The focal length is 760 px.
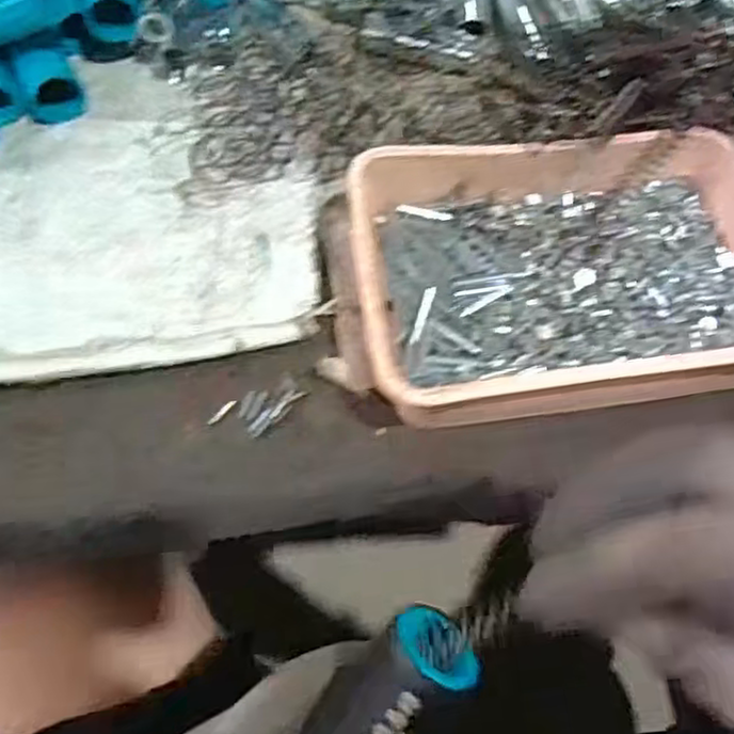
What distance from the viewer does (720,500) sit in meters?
0.180

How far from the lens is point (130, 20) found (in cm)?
44.0

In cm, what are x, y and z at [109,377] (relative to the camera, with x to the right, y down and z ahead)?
(-11.2, 0.4, 34.0)

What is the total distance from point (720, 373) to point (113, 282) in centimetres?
28.5

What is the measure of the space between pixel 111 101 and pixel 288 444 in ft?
0.823

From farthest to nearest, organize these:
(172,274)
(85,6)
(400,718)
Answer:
(85,6), (172,274), (400,718)

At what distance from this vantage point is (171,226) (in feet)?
1.290

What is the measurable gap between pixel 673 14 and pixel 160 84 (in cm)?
33.0

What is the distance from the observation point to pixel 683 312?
1.166ft

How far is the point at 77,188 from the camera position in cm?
41.1

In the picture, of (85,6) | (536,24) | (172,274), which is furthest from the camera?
(536,24)

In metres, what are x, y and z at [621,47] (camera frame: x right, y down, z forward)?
(0.155, -0.195, 0.444)

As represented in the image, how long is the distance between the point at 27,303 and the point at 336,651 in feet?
0.701

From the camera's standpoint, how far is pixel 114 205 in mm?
402

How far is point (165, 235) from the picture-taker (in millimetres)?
389

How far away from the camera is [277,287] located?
0.372 meters

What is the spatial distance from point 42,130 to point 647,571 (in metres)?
0.403

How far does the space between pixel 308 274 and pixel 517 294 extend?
0.339ft

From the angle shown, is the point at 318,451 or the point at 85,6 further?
the point at 85,6

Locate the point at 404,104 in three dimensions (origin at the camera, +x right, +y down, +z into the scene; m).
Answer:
(0.022, -0.153, 0.433)

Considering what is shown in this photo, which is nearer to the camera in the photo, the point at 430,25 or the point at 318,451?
the point at 318,451

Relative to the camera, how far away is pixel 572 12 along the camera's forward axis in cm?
48.2

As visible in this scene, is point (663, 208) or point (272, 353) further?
point (663, 208)
